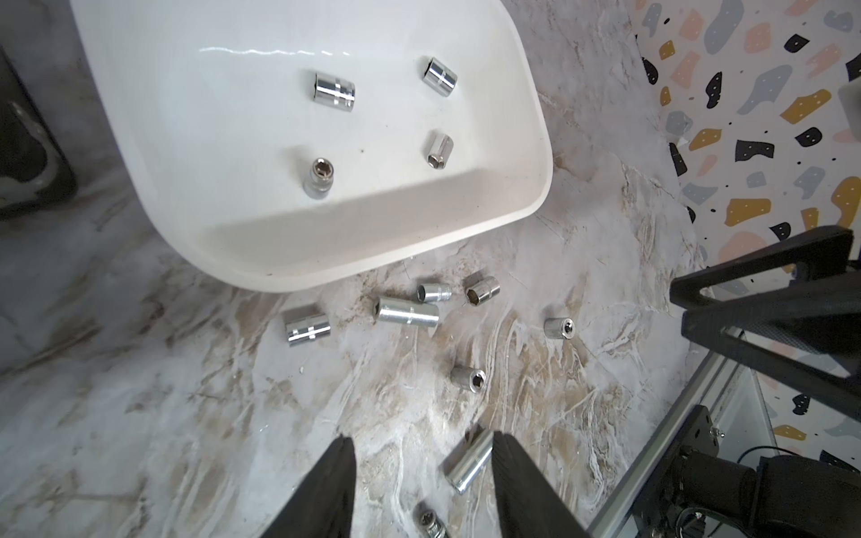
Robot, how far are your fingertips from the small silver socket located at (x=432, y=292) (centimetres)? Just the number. 14.0
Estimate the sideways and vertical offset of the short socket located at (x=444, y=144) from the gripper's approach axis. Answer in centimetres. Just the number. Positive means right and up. [1.5, 6.9]
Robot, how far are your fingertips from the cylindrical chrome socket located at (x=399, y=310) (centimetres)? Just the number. 12.3
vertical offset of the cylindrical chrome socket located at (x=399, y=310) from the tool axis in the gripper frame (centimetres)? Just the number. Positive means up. -2.7
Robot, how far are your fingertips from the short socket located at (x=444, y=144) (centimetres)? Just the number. 21.3
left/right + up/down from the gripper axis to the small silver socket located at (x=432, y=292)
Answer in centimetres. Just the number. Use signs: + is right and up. [0.5, -2.4]
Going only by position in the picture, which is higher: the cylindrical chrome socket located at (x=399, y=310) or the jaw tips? the cylindrical chrome socket located at (x=399, y=310)
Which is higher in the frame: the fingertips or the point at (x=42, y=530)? the fingertips
